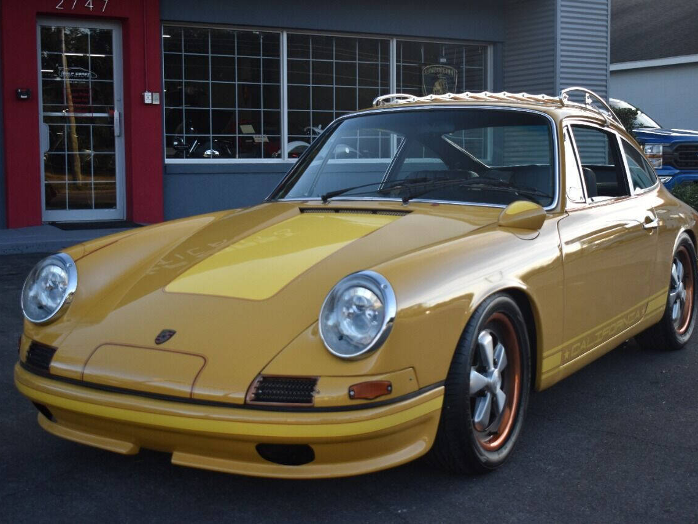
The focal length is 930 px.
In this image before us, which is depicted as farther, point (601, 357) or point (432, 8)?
point (432, 8)

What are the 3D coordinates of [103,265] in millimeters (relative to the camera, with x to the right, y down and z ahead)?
(-1006, 15, 3821)

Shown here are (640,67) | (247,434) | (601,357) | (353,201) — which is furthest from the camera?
(640,67)

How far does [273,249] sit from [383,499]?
108cm

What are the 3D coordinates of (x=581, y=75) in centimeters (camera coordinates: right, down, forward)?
(361, -289, 1439)

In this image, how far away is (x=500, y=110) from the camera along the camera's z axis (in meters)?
4.49

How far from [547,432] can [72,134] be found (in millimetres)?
8737

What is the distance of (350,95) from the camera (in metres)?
13.3

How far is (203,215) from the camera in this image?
4611 mm

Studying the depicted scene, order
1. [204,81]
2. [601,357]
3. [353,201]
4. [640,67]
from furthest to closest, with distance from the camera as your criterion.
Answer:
1. [640,67]
2. [204,81]
3. [601,357]
4. [353,201]

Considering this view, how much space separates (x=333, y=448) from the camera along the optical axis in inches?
116

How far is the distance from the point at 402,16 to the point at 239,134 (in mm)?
3029

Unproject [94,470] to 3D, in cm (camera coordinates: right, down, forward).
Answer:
(-97, 79, 354)

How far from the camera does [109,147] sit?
38.0 feet

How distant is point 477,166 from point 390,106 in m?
0.63

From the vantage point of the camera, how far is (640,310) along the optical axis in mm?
4822

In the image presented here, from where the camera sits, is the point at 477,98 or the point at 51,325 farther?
the point at 477,98

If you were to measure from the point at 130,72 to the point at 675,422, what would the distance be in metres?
8.83

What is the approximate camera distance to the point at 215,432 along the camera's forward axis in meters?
2.91

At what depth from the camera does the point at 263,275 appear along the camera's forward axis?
3.46 meters

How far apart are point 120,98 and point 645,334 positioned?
803cm

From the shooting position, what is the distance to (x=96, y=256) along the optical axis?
391cm

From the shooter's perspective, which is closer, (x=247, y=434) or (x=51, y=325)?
(x=247, y=434)
